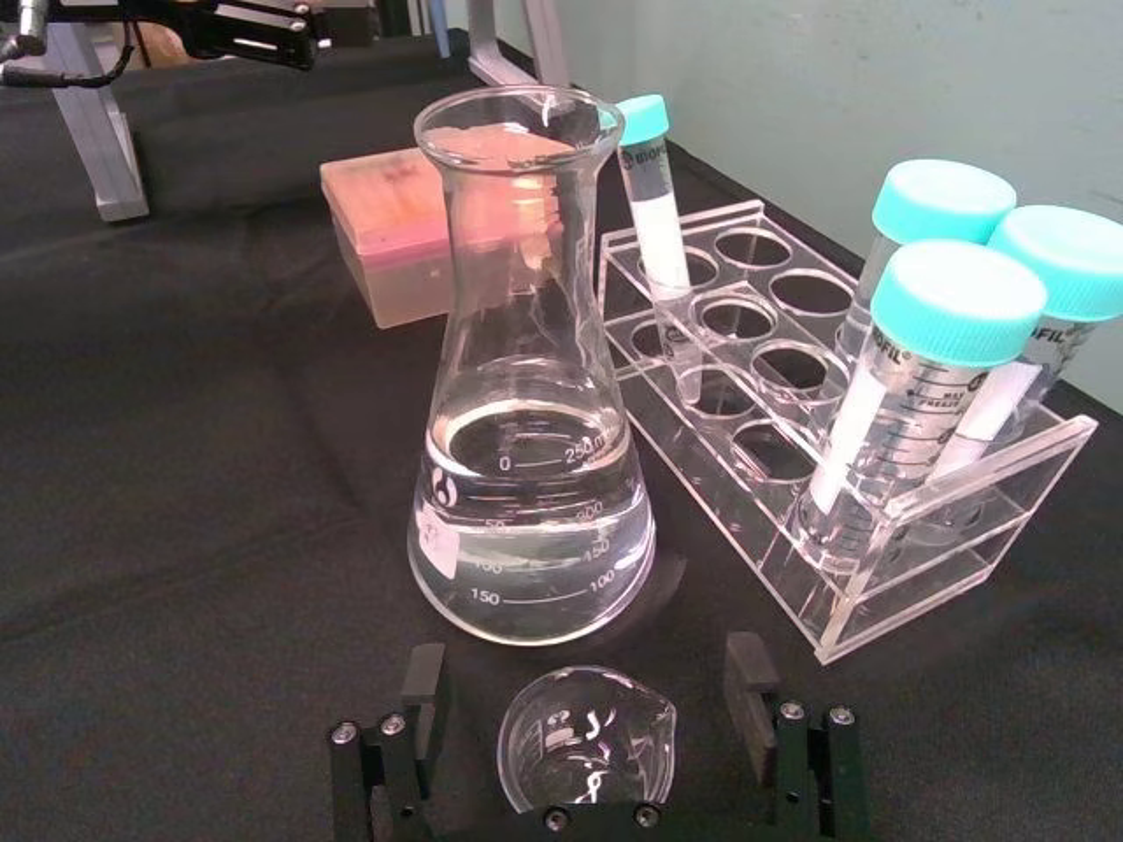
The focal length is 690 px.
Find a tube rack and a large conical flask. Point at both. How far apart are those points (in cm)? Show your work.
Tube rack: at (825, 441), depth ≈ 20.1 cm
Large conical flask: at (529, 441), depth ≈ 18.4 cm
Gap in the image plane ≈ 8.6 cm
Depth gap = 20.1 − 18.4 = 1.7 cm
Distance = √(gap in the image plane² + depth gap²) = √(8.6² + 1.7²) = 8.8 cm
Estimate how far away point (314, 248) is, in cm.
40.3
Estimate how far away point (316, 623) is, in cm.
22.8
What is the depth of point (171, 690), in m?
0.211
